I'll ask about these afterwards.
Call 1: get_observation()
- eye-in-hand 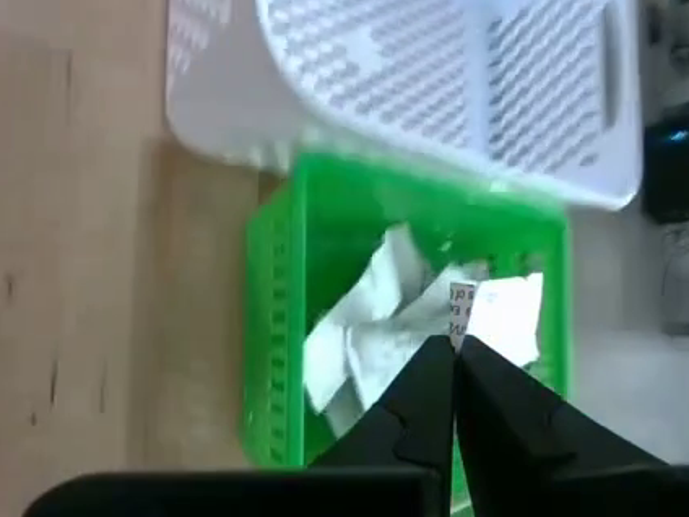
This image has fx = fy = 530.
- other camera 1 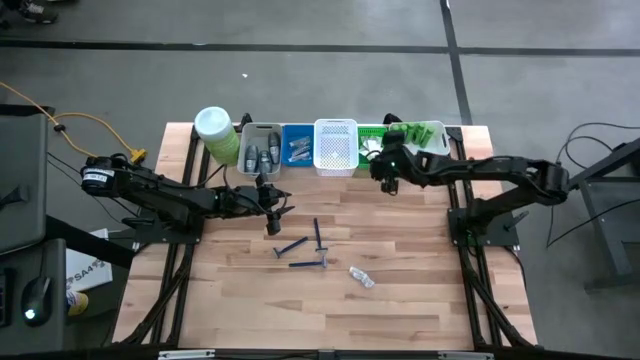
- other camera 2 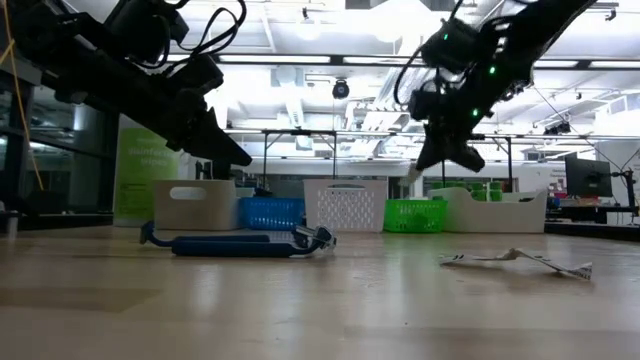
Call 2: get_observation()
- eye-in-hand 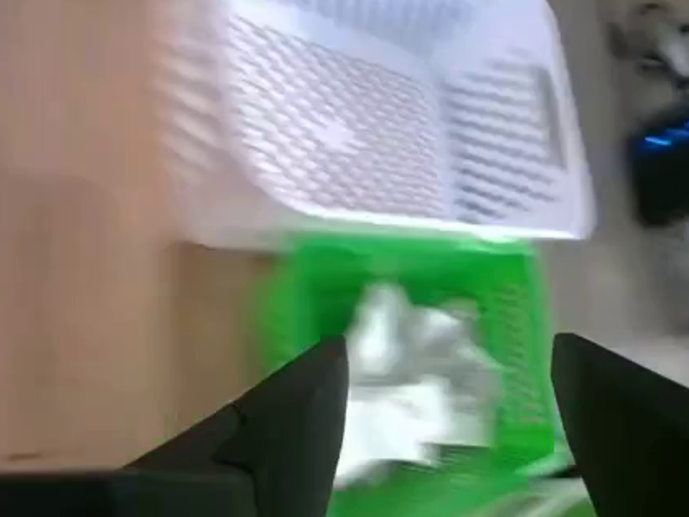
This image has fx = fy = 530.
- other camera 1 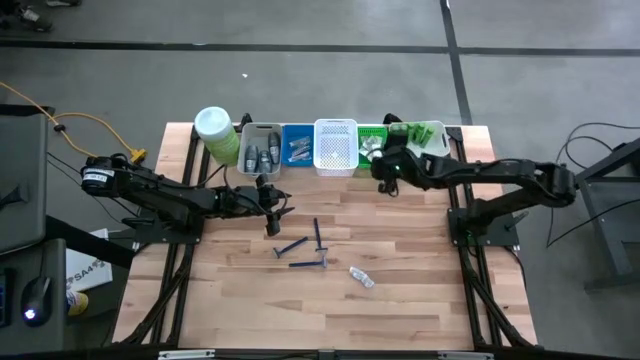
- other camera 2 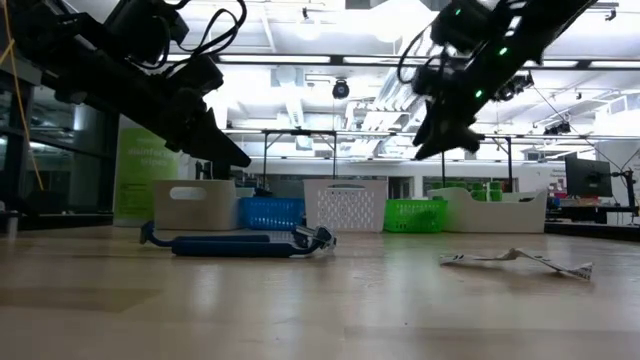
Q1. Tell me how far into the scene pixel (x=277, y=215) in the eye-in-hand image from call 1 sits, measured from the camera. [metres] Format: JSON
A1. {"estimate_m": 0.170}

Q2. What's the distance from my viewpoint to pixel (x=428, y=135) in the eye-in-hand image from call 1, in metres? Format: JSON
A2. {"estimate_m": 0.266}

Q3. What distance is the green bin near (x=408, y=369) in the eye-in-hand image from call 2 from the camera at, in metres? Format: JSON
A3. {"estimate_m": 0.253}

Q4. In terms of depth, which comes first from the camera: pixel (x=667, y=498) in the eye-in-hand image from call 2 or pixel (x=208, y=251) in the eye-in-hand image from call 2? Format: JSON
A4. {"estimate": "pixel (x=667, y=498) in the eye-in-hand image from call 2"}

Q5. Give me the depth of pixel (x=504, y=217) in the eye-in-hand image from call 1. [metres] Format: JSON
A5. {"estimate_m": 0.231}

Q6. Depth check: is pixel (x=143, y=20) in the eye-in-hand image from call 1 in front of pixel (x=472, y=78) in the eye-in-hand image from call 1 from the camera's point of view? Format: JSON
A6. {"estimate": true}

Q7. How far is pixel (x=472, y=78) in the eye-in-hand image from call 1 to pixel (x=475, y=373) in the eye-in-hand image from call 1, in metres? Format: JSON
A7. {"estimate_m": 0.244}

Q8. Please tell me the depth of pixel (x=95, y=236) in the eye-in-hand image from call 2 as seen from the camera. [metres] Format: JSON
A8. {"estimate_m": 0.208}

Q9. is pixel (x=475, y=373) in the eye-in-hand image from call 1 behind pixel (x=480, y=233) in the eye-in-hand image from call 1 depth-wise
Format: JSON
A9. {"estimate": false}

